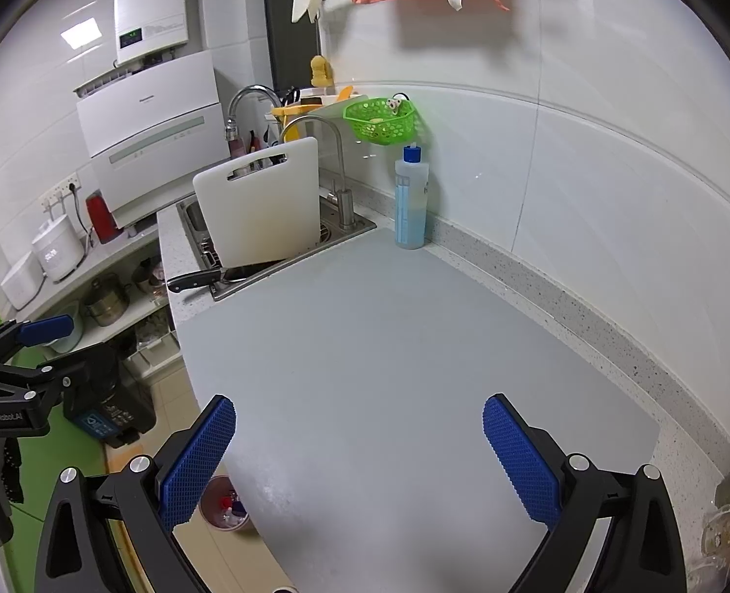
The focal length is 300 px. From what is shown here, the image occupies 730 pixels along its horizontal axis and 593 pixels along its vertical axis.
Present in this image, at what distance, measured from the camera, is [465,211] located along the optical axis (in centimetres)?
53.3

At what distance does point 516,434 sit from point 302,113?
0.615 meters

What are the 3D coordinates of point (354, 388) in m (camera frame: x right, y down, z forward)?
(-0.013, 0.119, 0.377)

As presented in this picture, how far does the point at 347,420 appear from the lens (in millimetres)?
343

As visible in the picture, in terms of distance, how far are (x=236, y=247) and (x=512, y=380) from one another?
0.537 m

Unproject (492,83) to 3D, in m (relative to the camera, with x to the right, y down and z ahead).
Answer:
(0.197, -0.336, 0.350)

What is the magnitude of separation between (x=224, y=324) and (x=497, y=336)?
0.450m

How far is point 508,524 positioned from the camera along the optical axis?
22.7cm

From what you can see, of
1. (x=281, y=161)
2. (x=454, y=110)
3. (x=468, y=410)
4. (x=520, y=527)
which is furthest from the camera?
(x=281, y=161)

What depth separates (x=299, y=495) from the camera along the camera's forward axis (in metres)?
0.271

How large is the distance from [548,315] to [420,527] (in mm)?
394

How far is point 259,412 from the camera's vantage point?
0.352 m

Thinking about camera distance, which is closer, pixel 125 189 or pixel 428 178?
pixel 428 178

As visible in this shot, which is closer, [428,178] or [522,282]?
[522,282]

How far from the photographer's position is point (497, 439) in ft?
0.302

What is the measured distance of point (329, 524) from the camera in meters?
0.246

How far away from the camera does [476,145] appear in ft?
1.442

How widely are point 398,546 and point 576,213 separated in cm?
48.3

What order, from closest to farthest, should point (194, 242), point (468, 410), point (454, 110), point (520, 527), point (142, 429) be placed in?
point (520, 527)
point (468, 410)
point (454, 110)
point (194, 242)
point (142, 429)

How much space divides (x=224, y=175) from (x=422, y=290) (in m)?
0.397

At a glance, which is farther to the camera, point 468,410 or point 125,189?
point 125,189

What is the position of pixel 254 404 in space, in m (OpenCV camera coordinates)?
(-0.146, 0.142, 0.361)

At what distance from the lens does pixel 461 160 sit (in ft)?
1.578
